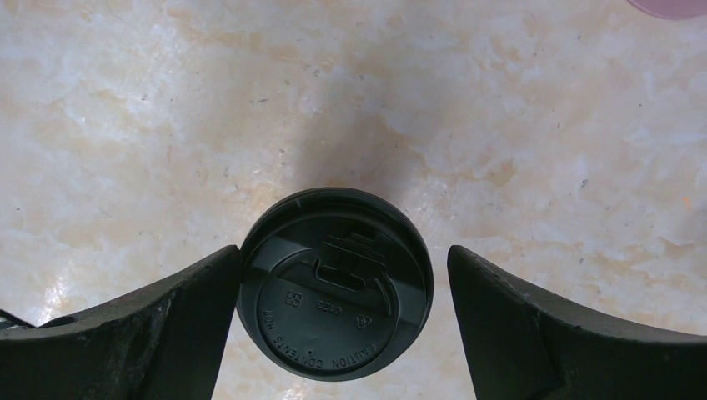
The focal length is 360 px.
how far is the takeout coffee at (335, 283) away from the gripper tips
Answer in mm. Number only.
14
